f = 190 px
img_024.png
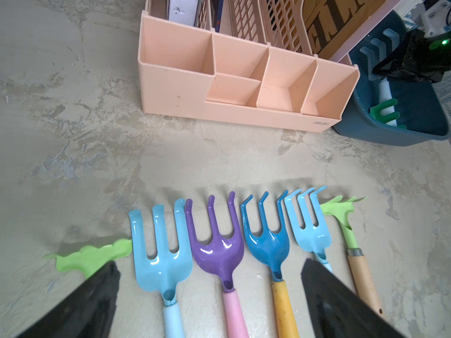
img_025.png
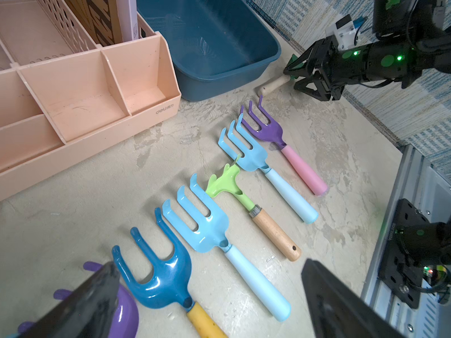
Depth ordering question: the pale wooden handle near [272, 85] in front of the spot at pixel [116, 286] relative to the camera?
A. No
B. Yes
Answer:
A
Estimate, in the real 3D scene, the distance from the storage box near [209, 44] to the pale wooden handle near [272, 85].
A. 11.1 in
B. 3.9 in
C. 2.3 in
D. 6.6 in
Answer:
D
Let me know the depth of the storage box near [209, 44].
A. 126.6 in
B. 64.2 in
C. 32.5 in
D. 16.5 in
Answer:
D
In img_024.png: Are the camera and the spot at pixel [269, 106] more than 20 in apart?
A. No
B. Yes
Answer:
A
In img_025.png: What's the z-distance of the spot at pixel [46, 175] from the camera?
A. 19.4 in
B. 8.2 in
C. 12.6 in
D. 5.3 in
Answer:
B
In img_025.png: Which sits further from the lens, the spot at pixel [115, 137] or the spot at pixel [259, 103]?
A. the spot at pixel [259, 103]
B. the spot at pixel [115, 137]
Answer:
A
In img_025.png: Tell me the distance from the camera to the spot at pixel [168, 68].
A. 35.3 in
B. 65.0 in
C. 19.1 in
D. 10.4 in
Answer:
D
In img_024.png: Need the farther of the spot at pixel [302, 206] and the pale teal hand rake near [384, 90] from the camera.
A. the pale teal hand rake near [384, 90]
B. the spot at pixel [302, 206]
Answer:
A
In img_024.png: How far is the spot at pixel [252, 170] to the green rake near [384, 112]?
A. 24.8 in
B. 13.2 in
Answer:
B
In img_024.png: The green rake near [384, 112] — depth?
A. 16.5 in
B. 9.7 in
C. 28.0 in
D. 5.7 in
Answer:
A
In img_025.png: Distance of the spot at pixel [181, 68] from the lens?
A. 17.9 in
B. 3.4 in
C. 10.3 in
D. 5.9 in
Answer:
C
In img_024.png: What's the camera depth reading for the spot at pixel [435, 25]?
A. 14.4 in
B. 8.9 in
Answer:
A
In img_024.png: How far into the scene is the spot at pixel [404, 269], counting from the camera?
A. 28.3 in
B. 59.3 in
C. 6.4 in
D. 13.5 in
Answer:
D
